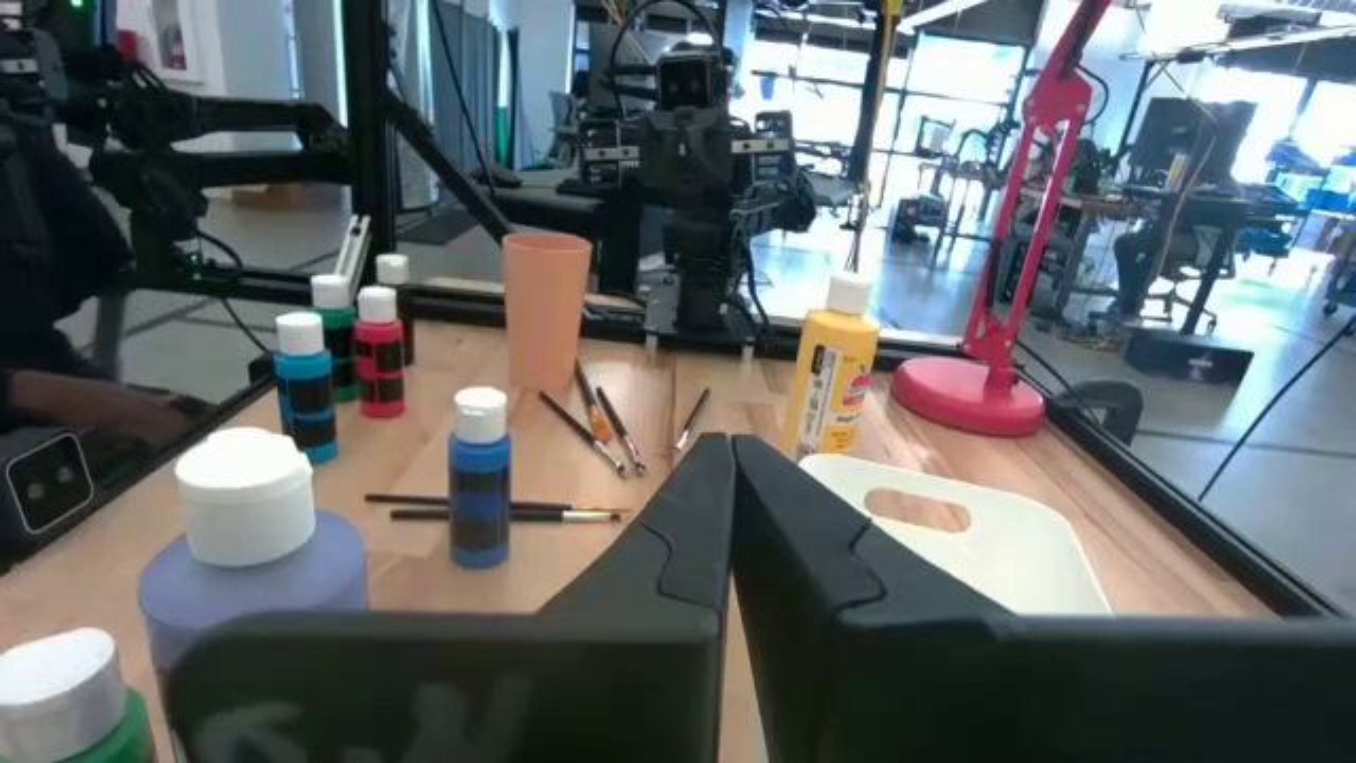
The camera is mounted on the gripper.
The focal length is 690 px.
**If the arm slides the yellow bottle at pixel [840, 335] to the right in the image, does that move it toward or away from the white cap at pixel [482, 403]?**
Away from.

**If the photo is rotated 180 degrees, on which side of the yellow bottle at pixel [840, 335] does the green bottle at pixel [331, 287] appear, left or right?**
Right.

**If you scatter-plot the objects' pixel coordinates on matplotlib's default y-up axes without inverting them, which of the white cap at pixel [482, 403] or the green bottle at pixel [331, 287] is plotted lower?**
The green bottle.

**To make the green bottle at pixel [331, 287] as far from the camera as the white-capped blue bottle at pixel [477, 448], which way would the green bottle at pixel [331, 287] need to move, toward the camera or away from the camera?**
Toward the camera.

